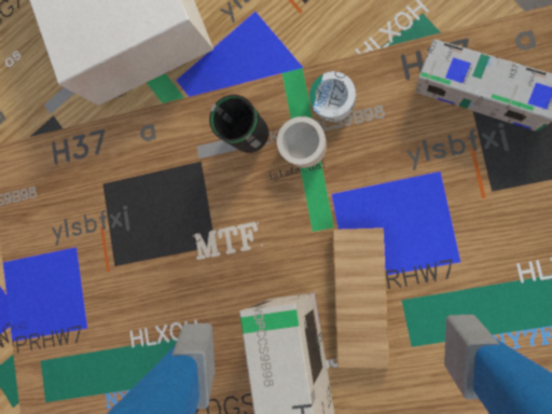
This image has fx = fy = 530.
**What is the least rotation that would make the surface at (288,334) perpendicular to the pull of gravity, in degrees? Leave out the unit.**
0

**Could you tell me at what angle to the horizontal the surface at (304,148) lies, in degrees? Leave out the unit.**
0

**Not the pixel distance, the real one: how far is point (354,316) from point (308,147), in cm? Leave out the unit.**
12

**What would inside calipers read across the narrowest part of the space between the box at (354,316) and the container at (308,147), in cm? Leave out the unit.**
5

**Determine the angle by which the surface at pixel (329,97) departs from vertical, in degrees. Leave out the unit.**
90

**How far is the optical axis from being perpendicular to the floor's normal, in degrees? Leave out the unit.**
78

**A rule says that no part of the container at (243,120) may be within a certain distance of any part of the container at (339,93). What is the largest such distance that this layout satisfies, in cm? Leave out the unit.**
3

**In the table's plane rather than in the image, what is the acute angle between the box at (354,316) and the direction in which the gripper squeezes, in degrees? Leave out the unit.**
89

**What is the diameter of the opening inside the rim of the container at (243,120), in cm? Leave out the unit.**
3

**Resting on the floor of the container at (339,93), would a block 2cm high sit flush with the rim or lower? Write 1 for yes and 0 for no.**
0

